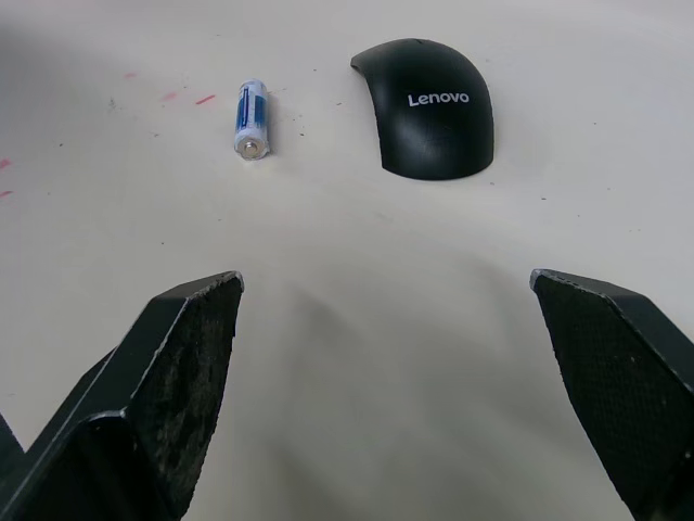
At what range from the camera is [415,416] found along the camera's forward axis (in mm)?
117

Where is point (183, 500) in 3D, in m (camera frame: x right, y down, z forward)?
(-0.026, 0.039, 0.067)

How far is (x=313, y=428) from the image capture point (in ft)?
0.373

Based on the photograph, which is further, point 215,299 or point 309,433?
point 309,433

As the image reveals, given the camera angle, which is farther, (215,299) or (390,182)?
(390,182)

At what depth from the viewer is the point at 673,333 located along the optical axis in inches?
2.59

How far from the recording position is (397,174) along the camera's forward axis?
0.184m

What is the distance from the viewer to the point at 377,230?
16.4 cm

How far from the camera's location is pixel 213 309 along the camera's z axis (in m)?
0.083

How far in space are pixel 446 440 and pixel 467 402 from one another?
0.039ft

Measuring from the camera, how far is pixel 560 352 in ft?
0.297

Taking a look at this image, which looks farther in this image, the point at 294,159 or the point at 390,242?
the point at 294,159

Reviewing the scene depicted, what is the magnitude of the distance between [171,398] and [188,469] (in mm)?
14

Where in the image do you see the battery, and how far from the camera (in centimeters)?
(253, 117), 18.2 centimeters

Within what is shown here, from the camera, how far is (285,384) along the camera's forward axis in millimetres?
120

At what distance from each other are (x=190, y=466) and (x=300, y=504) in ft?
0.138

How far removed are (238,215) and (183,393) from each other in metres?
0.109

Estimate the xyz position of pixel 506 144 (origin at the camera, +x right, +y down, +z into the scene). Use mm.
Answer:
(76, -52, 201)
